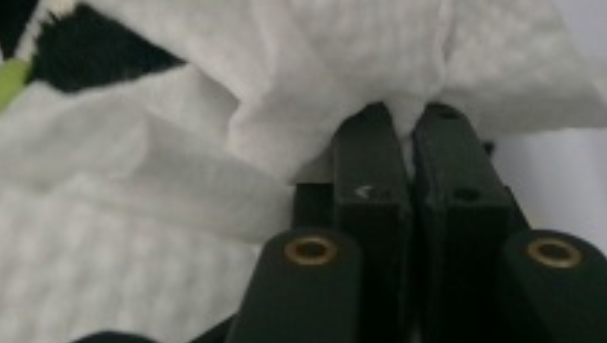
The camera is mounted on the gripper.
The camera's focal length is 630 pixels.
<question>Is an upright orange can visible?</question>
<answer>no</answer>
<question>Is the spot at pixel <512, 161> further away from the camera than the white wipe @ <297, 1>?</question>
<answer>yes</answer>
